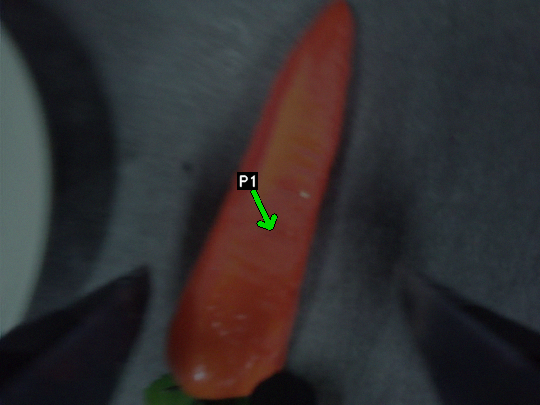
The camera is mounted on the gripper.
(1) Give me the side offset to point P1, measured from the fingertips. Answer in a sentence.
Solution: Measured left/right from the fingertips, point P1 sits 2 mm left.
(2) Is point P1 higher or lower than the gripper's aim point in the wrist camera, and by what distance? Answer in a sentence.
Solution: In the tool frame, the up-or-down offset from the tool line to point P1 is 22 mm up.
